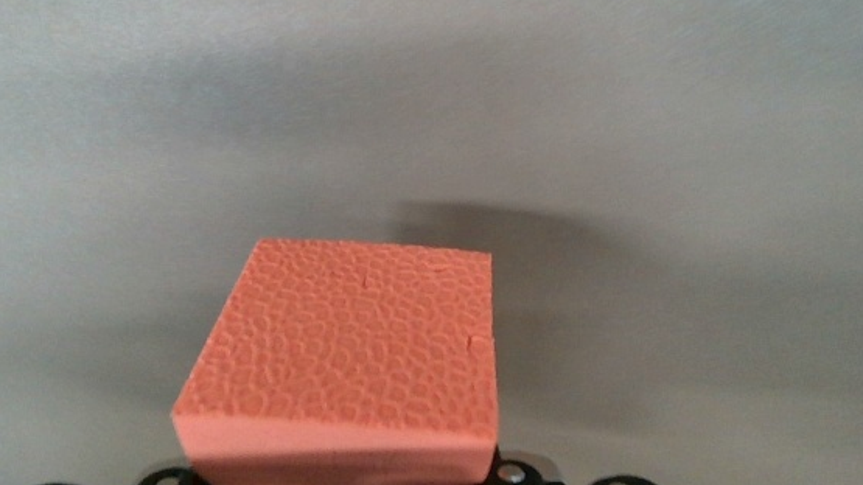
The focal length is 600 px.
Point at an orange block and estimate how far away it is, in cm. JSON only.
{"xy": [336, 409], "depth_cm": 11.0}
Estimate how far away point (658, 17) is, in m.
0.166
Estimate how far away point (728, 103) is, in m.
0.168
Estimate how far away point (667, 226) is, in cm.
18.3
